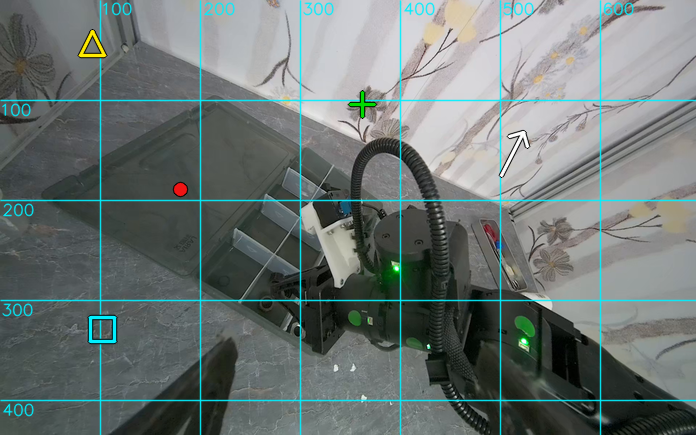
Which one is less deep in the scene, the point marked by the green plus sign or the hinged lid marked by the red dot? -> The hinged lid marked by the red dot.
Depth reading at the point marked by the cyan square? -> 274 millimetres.
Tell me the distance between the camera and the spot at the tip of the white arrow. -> 692 millimetres.
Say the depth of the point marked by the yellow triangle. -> 429 millimetres.
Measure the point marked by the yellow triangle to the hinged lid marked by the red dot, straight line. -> 315 millimetres.
